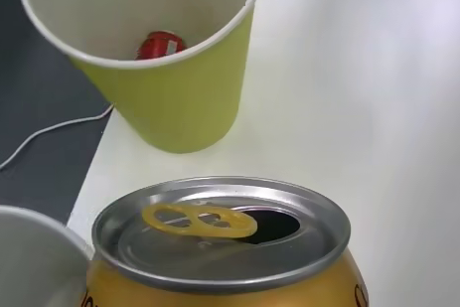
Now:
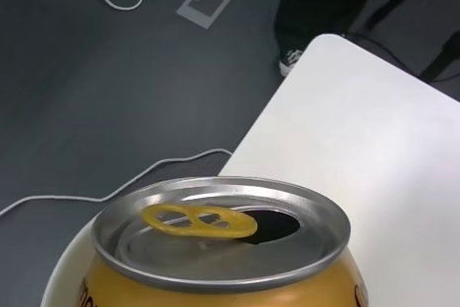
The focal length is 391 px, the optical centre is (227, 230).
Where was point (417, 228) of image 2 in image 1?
out of view
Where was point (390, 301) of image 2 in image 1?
[348, 32]
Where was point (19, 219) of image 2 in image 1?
[34, 154]
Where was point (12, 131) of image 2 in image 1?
[4, 81]
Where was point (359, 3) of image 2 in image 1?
out of view
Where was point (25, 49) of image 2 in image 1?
out of view
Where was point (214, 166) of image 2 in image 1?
hidden
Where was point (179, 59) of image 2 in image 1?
out of view
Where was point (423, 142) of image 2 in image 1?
out of view
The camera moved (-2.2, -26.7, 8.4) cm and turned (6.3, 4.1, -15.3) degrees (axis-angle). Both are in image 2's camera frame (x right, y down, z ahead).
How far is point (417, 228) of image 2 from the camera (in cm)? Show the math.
Same point in image 1: out of view, so can't triangulate
Estimated depth ≈ 54.8 cm
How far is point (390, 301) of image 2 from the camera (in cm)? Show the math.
Same point in image 1: (348, 32)
Lens distortion: small
With the camera's turn undone = (348, 32) rotated by (-6.3, -4.1, 15.3) degrees = (353, 119)
Shift in y = 119 - 301 = -182 px
Pixels from centre = 119 - 230 = -111 px
Depth = (focal length · move down - pixels from centre · move ahead) / shift = (391 · (-26.7) - (-111) · 8.4) / (-182) = (-10439.7 - (-932.4)) / (-182) = -9507.3 / (-182) = 52.2 cm
